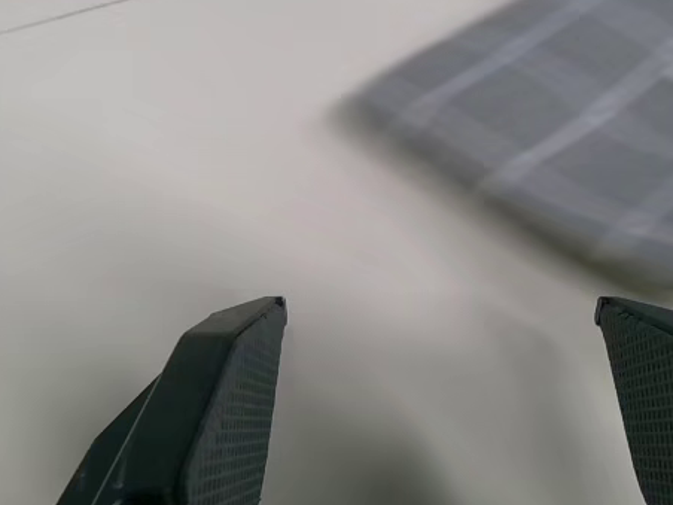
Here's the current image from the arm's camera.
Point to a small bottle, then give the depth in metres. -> Not in frame.
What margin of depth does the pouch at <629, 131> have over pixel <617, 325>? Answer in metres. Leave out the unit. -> 0.088
